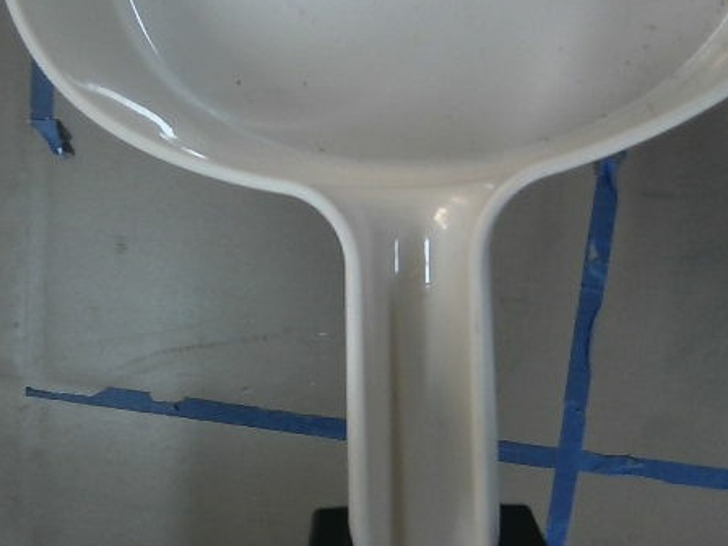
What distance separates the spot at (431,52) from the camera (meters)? roughly 0.218 m
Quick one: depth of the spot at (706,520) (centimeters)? roughly 32.3 cm
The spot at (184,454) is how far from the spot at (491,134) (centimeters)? roughly 21.7 cm
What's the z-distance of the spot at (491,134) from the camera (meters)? roughly 0.215 m
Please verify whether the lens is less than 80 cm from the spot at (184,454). yes
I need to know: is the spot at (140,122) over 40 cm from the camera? no
